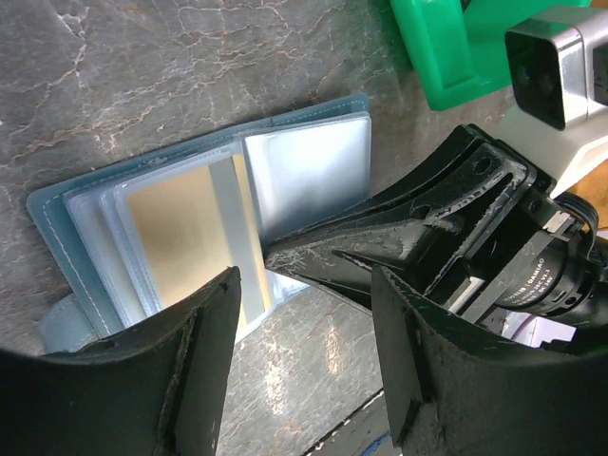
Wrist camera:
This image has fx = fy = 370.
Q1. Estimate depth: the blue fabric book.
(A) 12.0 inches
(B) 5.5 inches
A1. B

